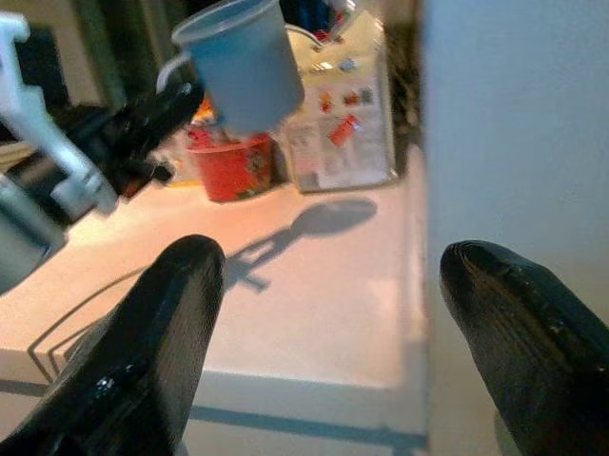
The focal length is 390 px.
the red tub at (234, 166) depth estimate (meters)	0.523
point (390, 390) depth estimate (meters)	0.207
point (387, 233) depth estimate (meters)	0.375
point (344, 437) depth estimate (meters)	0.242
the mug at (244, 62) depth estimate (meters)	0.267
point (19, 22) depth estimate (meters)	0.196
